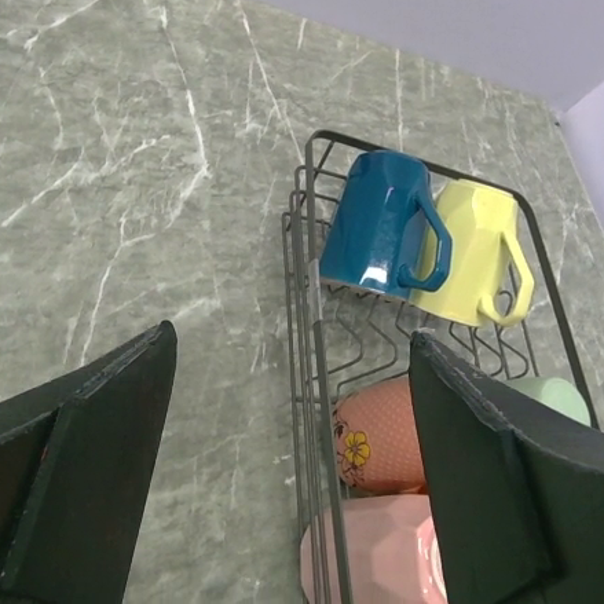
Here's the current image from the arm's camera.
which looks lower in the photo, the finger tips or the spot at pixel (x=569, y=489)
The spot at pixel (x=569, y=489)

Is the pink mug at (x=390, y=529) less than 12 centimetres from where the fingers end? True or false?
False

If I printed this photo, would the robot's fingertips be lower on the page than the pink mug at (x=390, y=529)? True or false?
False

